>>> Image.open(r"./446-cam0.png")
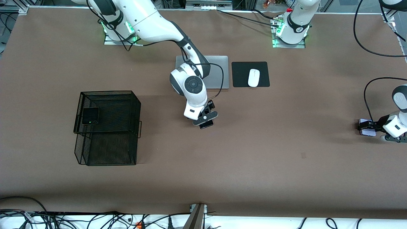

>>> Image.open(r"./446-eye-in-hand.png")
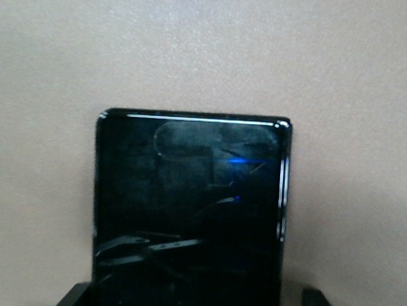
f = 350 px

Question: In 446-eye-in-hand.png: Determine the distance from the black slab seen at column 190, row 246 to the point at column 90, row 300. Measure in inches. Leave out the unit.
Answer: 2.0

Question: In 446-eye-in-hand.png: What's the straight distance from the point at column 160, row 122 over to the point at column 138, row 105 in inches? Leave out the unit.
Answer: 0.5

